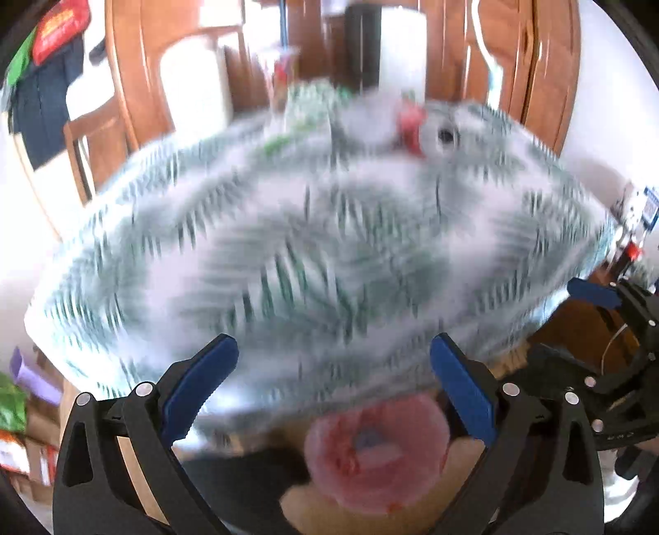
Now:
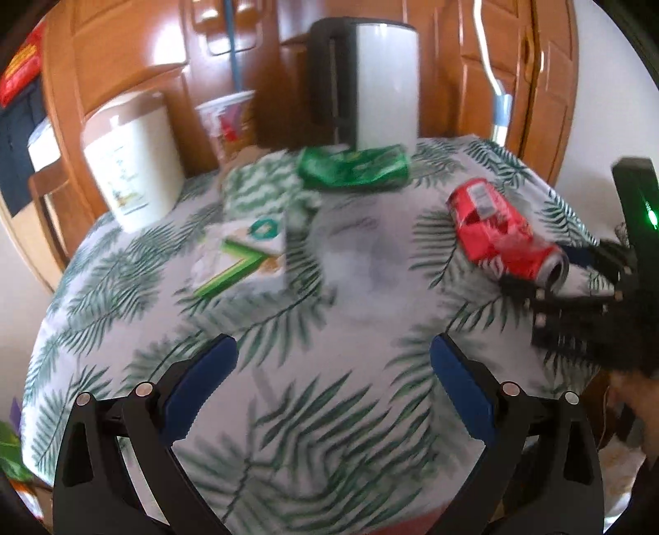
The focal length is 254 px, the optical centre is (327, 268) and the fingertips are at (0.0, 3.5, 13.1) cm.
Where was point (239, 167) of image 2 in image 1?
[295, 88]
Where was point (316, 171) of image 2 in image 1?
[349, 103]
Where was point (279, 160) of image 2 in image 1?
[324, 87]
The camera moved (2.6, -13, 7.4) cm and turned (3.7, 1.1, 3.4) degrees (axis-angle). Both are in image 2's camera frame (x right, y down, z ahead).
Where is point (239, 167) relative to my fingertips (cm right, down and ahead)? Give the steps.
In image 1: (295, 88)
Lens distortion: too large to triangulate
Depth by eye ≈ 23.2 cm
Right of the camera ≈ -8.9 cm
Down from the camera ≈ -10.2 cm
From the fingertips = (right, down, depth) - fingertips = (-8.9, -10.2, 23.2) - (0.0, 3.5, 13.1) = (-8.9, -13.7, 10.1) cm
Is that point where the fingertips would close? no
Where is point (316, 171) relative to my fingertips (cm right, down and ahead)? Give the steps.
In image 1: (349, 103)
Lens distortion: too large to triangulate
Depth by eye ≈ 27.6 cm
Right of the camera ≈ -1.3 cm
Down from the camera ≈ -11.1 cm
From the fingertips = (right, down, depth) - fingertips = (-1.3, -11.1, 27.6) - (0.0, 3.5, 13.1) = (-1.3, -14.6, 14.5) cm
Is that point where the fingertips would close? no
